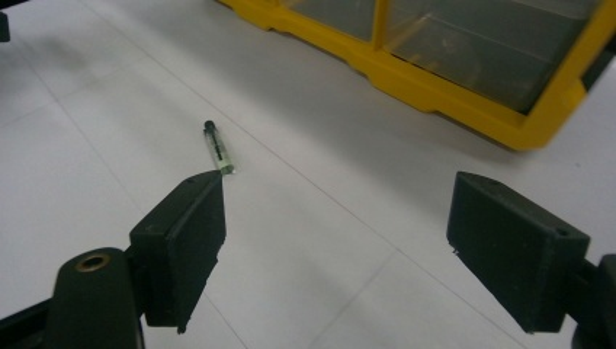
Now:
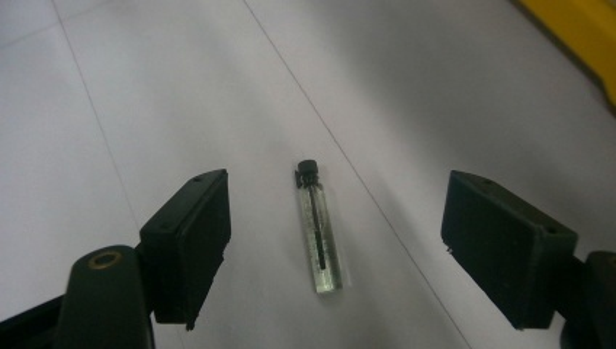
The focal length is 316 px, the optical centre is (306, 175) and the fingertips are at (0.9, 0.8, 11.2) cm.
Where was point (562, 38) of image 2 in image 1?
[332, 55]
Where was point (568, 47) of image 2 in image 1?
[336, 58]
